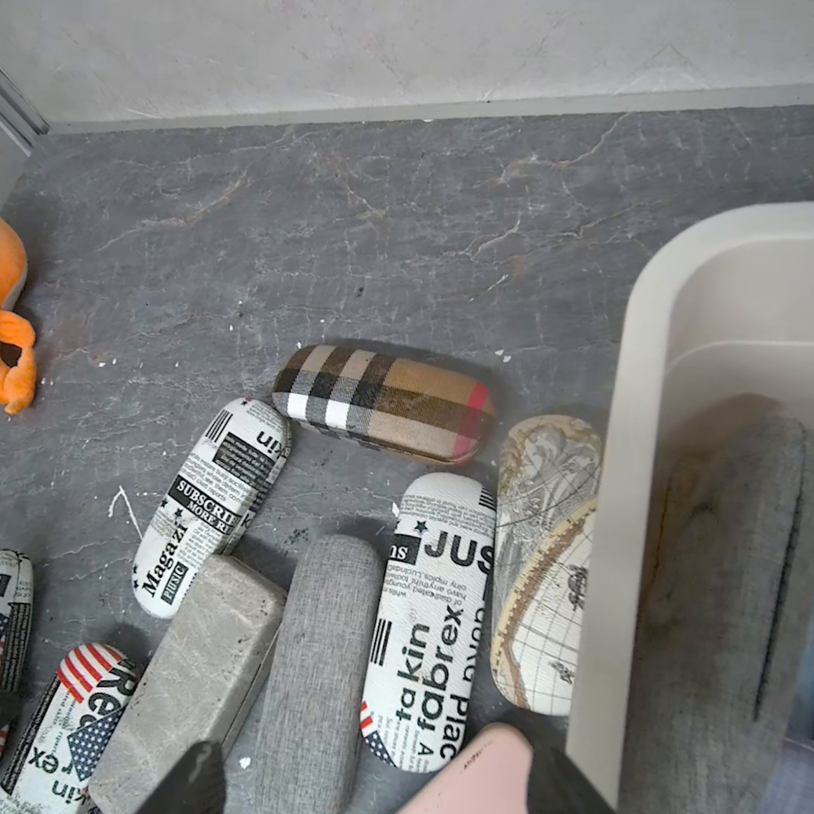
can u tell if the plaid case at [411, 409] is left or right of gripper right
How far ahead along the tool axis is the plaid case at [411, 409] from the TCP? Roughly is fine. Close to 10 in.
